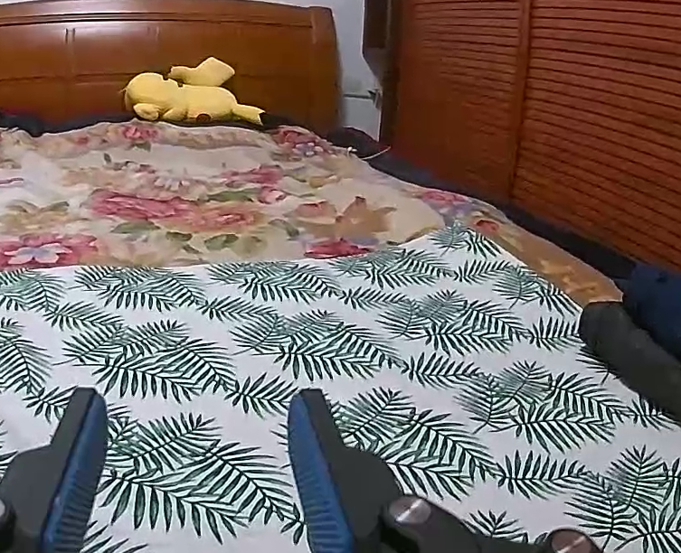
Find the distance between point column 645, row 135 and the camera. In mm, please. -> around 986 mm
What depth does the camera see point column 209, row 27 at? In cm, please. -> around 194.9 cm
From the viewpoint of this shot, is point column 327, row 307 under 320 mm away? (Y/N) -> N
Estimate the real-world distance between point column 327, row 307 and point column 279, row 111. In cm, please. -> around 150.1 cm
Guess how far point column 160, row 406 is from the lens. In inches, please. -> around 20.9 in
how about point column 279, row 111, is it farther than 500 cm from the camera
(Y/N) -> N
